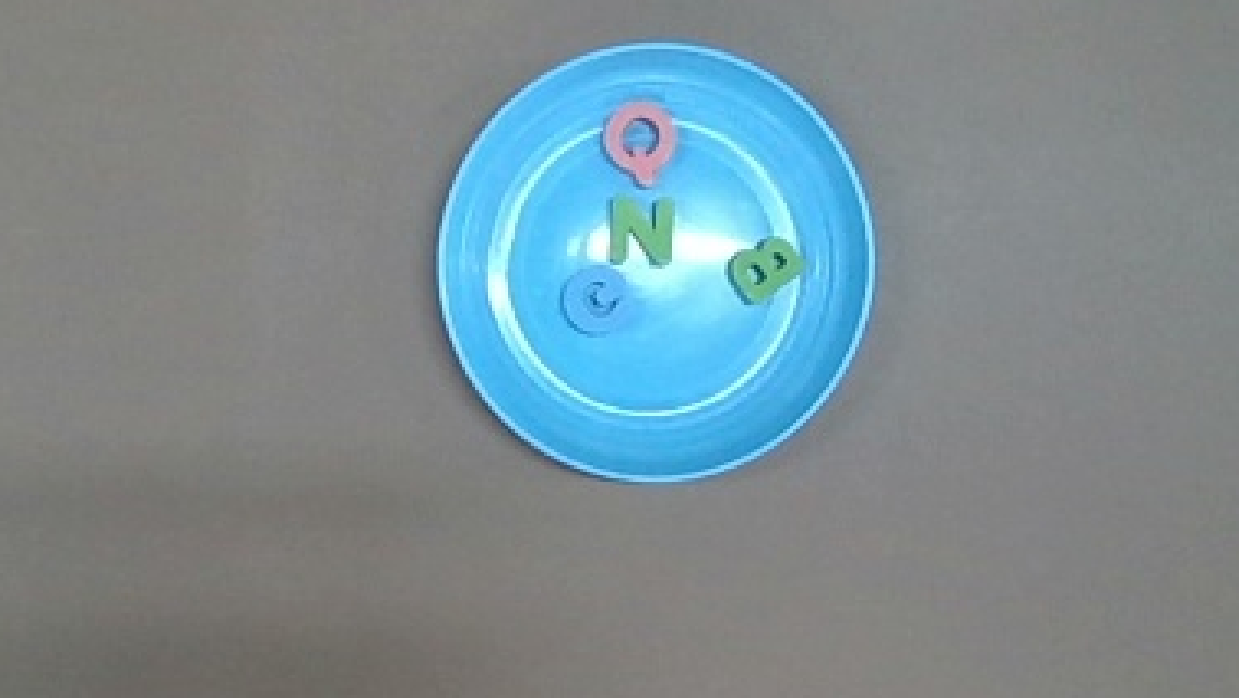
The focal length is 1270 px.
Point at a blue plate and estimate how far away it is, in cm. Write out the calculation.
Pixel: (663, 404)
Opposite edges: (437, 263), (876, 263)
Size in the image = 876 - 437 = 439 px
Real size ≈ 19.9 cm
Distance from the camera = focal length * real size / size in the image = 1270 * 19.9 / 439 = 57.6 cm
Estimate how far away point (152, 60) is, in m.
0.590
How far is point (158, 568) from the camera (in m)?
0.612
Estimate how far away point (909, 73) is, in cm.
58.9
